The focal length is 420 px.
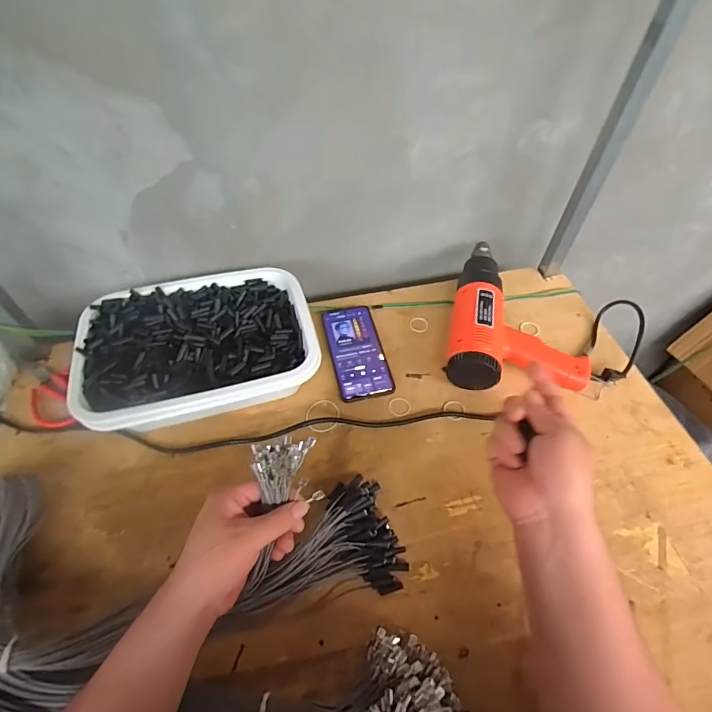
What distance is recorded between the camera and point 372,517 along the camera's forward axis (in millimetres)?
456

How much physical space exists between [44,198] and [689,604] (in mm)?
900

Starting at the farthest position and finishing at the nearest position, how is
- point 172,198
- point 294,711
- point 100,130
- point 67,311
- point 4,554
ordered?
point 67,311 > point 172,198 > point 100,130 > point 4,554 > point 294,711

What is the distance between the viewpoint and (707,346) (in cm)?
106.5

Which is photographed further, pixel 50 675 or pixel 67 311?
pixel 67 311

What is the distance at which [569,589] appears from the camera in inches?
12.85

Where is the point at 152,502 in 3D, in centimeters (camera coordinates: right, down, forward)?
(-24.1, 17.4, 49.3)

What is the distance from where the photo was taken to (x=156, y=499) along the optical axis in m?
0.496

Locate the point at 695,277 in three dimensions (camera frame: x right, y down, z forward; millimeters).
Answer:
(818, -190, 1004)

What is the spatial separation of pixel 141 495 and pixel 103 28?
1.668 ft

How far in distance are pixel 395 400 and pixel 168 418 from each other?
28.5 centimetres

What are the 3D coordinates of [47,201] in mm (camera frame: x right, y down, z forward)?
(-418, -210, 566)

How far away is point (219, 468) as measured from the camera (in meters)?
0.526

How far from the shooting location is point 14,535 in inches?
16.91

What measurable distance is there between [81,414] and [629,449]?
660 millimetres

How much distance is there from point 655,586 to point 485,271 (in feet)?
1.419

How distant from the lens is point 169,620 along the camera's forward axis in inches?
13.29

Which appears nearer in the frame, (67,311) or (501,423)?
(501,423)

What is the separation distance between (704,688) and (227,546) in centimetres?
45.4

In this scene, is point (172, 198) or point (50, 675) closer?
point (50, 675)

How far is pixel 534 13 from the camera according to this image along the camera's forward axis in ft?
1.624

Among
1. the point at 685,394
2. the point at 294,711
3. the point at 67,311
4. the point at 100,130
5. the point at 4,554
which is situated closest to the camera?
the point at 294,711

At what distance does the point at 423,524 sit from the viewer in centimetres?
47.8
